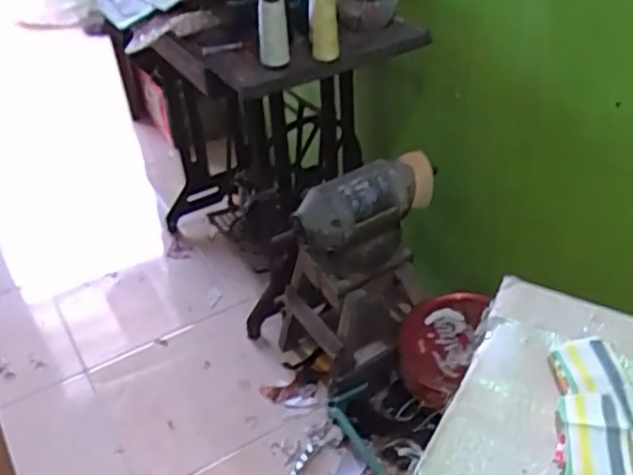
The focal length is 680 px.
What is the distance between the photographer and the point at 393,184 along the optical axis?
4.170 feet

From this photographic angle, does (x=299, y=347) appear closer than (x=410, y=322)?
No

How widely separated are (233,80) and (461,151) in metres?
0.488

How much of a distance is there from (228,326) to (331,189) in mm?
607

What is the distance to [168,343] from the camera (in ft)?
5.616

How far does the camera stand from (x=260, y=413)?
59.37 inches

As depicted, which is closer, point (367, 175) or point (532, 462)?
point (532, 462)

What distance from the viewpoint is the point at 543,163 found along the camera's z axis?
1274 millimetres

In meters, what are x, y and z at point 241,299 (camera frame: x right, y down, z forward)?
(-0.195, 0.163, 1.777)

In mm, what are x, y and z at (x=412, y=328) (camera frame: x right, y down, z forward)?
(203, 191, 1420)

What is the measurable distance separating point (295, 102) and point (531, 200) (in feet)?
1.824

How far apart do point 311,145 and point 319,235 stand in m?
0.402

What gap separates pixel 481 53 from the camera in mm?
1111

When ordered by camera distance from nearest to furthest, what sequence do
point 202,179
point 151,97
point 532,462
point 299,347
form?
1. point 532,462
2. point 299,347
3. point 202,179
4. point 151,97

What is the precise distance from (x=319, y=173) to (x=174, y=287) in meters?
0.555

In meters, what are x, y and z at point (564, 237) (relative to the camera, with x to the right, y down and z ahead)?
(0.522, -0.001, 1.410)

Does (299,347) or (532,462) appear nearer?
(532,462)

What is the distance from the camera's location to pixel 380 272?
4.558 feet

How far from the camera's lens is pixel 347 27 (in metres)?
1.255

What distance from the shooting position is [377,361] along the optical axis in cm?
153.1

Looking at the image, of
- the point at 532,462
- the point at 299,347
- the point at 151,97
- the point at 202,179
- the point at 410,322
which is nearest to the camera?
the point at 532,462

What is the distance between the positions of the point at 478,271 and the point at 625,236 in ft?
1.293

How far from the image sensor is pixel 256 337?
166.5 centimetres
